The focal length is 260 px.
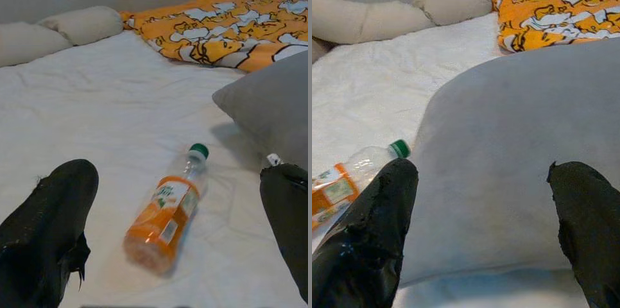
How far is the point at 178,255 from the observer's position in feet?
0.933

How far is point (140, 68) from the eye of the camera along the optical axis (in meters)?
0.726

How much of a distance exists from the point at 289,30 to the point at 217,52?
1.053ft

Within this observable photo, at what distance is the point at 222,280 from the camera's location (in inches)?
10.11

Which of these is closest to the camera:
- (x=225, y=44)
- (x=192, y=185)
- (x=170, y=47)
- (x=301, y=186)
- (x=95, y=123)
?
(x=301, y=186)

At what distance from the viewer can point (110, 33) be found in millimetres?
1007

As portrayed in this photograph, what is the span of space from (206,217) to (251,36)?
2.216 feet

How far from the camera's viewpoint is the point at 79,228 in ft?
0.271

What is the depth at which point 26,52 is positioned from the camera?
89.6cm

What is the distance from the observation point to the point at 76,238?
79 millimetres

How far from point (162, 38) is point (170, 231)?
757mm

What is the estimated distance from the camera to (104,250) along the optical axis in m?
0.298

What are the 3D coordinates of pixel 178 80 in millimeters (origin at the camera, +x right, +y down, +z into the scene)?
(60, -177, 635)

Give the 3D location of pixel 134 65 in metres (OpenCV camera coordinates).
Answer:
(-0.055, -0.251, 0.749)

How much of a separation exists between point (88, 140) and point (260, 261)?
336 mm

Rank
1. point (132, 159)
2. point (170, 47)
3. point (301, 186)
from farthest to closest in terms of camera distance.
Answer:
point (170, 47)
point (132, 159)
point (301, 186)

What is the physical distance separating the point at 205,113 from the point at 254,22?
594 mm

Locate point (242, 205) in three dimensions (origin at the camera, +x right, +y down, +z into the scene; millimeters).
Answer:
(111, 64, 325)

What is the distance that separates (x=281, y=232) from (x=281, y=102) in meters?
0.255

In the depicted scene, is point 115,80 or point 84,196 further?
point 115,80

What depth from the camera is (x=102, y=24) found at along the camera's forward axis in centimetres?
98.9

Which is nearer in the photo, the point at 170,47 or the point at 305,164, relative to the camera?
the point at 305,164

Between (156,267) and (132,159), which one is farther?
(132,159)
